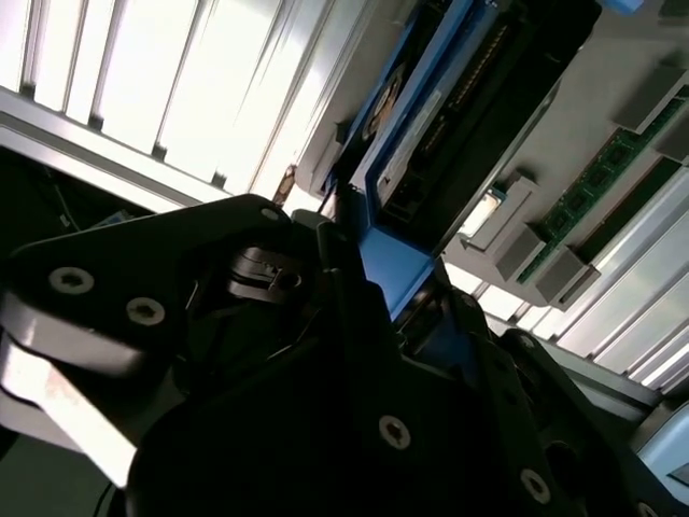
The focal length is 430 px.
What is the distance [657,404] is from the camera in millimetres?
370

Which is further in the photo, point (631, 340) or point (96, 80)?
point (631, 340)

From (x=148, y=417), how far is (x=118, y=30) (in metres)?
0.24

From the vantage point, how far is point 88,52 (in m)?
0.24

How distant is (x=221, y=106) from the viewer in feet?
0.82

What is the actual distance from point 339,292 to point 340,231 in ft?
0.11

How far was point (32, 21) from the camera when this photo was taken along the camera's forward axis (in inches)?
9.02

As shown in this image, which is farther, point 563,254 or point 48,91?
point 563,254

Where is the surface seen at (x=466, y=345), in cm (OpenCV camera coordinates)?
(2.9, 2.1, 10.0)

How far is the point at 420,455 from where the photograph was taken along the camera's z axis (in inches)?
2.48

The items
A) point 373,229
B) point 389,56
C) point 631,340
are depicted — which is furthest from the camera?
point 631,340

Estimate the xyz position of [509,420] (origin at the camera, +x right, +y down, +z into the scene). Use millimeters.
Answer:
(31, 30, 77)

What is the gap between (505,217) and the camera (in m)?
0.27

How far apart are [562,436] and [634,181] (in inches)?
9.18

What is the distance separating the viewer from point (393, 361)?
0.08m

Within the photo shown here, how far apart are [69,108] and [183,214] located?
0.711 ft

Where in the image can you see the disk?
(452,96)

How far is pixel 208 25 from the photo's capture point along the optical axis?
0.754ft
